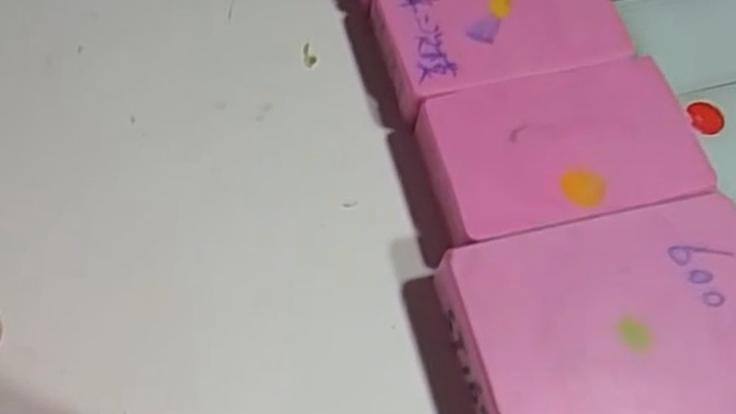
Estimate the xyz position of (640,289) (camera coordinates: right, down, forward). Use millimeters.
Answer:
(65, 20, 188)

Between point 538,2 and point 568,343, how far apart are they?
0.102 metres

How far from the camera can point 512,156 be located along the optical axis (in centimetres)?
20.4

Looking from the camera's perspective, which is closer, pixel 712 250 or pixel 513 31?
pixel 712 250

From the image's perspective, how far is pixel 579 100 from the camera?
212mm

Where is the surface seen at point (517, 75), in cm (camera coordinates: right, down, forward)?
(4.1, -3.6, 21.5)

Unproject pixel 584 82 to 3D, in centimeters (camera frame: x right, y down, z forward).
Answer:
(5.9, -3.4, 21.5)

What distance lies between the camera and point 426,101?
0.210m

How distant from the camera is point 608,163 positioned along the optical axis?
0.667 ft

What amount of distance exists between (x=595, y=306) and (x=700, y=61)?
3.82 inches

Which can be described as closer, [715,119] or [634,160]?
[634,160]

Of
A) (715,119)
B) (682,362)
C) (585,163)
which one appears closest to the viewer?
(682,362)

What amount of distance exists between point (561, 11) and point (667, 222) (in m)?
0.070

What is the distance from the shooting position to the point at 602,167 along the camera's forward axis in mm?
203

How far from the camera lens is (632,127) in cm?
20.9

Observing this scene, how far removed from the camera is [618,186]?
20.0 centimetres

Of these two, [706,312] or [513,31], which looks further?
[513,31]

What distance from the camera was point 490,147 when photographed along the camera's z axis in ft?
0.672

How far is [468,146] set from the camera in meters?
0.204

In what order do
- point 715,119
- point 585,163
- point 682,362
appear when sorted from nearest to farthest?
point 682,362 < point 585,163 < point 715,119

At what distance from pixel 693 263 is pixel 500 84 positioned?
2.65 inches

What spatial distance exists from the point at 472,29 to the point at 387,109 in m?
0.033

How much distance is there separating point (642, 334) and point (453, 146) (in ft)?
0.213
